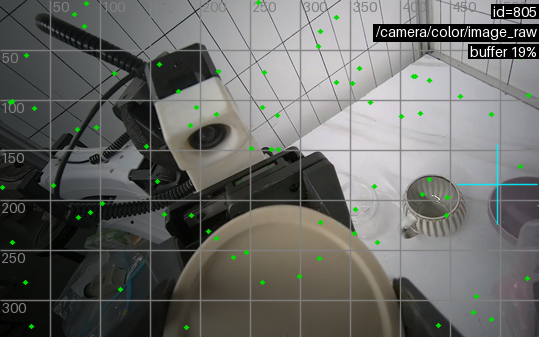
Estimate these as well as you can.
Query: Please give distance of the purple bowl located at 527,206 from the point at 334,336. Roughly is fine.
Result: 0.55 m
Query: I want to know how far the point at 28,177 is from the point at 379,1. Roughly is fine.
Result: 0.83 m
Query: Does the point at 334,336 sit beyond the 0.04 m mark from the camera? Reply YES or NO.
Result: YES
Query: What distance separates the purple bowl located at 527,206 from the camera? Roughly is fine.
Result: 0.43 m
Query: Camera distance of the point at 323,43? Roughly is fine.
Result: 0.68 m
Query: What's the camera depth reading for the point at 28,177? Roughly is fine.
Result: 0.43 m
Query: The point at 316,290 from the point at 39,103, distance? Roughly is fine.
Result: 0.74 m
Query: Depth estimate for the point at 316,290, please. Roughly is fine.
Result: 0.08 m
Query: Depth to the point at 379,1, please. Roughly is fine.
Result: 0.64 m
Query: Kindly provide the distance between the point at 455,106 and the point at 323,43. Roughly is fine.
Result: 0.37 m
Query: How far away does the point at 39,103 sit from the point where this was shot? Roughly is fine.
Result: 0.58 m
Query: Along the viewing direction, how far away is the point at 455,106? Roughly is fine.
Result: 0.61 m
